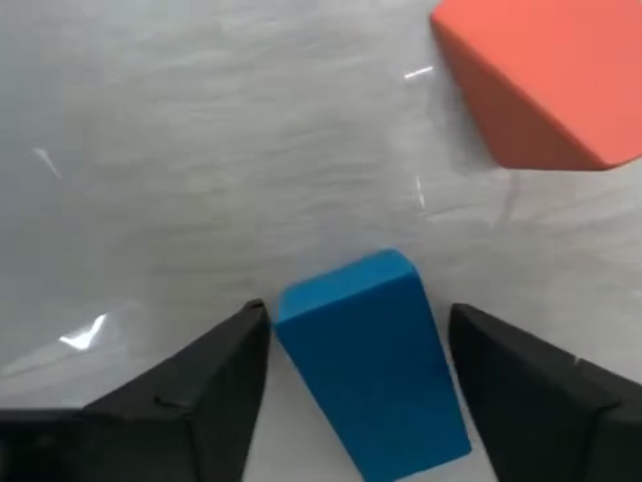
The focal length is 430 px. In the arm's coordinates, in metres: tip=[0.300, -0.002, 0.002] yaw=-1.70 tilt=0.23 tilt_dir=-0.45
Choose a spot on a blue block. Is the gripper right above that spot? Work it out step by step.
Blue block: at (365, 368)
Where the gripper would land: (362, 320)
Offset right in the image ≈ -0.002 m
Offset up in the image ≈ -0.004 m
Image right, in the arm's axes = (cos(yaw), sin(yaw)) = (cos(-1.70), sin(-1.70)) = (-0.129, -0.992)
Image up, in the arm's axes = (-sin(yaw), cos(yaw)) = (0.992, -0.129)
Move = offset right × image right + offset up × image up = -0.002 × (-0.129, -0.992) + (-0.004) × (0.992, -0.129) = (-0.004, 0.003) m
Goal = tip + move = (0.300, -0.002) + (-0.004, 0.003) = (0.296, 0.001) m
Distance to move = √((-0.004)² + 0.003²) = 0.005 m
Lined up (within 0.02 m)? 0.005 < 0.02, so yes
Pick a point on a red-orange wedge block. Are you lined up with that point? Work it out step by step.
Red-orange wedge block: at (573, 74)
Where the gripper would land: (362, 320)
Offset right in the image ≈ 0.031 m
Offset up in the image ≈ 0.052 m
Image right, in the arm's axes = (cos(yaw), sin(yaw)) = (cos(-1.70), sin(-1.70)) = (-0.129, -0.992)
Image up, in the arm's axes = (-sin(yaw), cos(yaw)) = (0.992, -0.129)
Move = offset right × image right + offset up × image up = 0.031 × (-0.129, -0.992) + 0.052 × (0.992, -0.129) = (0.048, -0.037) m
Goal = tip + move = (0.300, -0.002) + (0.048, -0.037) = (0.348, -0.039) m
Distance to move = √(0.048² + (-0.037)²) = 0.061 m
Lined up (within 0.02 m)? 0.061 ≥ 0.02, so no
